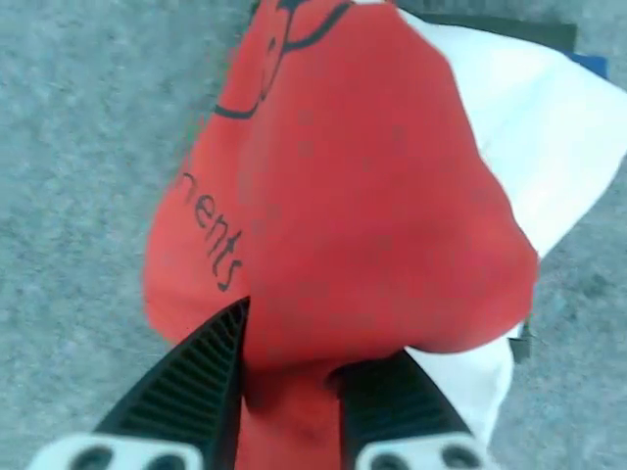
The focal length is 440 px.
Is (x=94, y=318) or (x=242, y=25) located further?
(x=94, y=318)

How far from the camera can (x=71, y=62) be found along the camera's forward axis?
23.0cm

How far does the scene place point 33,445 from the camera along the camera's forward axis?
0.867 ft

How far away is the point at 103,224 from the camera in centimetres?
24.2

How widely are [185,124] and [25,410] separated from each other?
0.638 ft

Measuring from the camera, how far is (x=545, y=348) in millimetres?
243

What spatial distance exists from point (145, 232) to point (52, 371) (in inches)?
3.98

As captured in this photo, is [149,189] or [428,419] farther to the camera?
[149,189]

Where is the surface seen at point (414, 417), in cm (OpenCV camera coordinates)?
(1.8, 3.5, 8.6)

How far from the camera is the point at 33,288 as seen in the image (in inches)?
9.77

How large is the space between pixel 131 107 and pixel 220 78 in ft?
0.163

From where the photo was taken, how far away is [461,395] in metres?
0.162

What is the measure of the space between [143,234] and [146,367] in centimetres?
7.7

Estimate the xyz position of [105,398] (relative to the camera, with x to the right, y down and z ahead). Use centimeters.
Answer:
(-12.6, 9.5, 25.8)

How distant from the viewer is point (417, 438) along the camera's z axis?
7.9cm

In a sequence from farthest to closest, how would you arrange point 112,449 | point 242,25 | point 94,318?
point 94,318, point 242,25, point 112,449

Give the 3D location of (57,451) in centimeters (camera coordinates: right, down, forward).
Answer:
(-4.3, 3.5, 7.1)

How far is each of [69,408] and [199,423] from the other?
0.741 ft

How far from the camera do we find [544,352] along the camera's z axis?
244mm

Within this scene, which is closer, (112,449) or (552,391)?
(112,449)

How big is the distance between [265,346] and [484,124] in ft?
0.350

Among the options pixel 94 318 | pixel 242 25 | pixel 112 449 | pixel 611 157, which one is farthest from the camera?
pixel 94 318

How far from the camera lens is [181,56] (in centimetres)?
22.8
